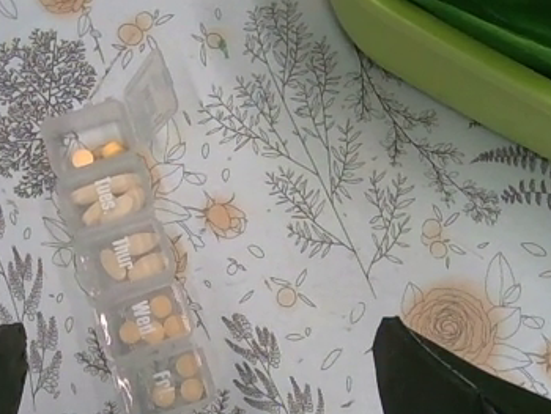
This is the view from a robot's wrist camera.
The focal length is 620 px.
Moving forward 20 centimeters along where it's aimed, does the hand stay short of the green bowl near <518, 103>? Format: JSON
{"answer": false}
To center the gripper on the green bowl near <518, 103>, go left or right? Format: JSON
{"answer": "right"}
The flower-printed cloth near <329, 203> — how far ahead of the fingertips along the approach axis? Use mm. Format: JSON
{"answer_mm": 129}
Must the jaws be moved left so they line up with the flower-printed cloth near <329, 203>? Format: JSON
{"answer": false}
